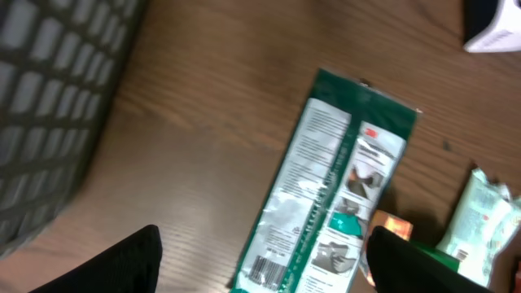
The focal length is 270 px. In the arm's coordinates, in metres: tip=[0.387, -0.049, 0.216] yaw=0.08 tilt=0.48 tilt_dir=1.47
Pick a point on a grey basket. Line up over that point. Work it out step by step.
Grey basket: pixel (67, 37)
Where the gripper would land: (243, 178)
Error right in the picture: about -0.127 m
Error up in the picture: about 0.113 m
Picture right, in the arm's axes = (cos(yaw), sin(yaw)) = (cos(0.08), sin(0.08)) = (0.997, 0.080)
Picture up, in the arm's axes = (-sin(yaw), cos(yaw)) = (-0.080, 0.997)
Move = error right * picture right + error up * picture up = -0.127 * (0.997, 0.080) + 0.113 * (-0.080, 0.997) = (-0.136, 0.103) m
Goal = tip + move = (0.387, -0.049) + (-0.136, 0.103) = (0.251, 0.054) m
Length of the move = sqrt((-0.136)^2 + 0.103^2) = 0.171 m
Already lined up (within 0.02 m)? 0.171 >= 0.02, so no
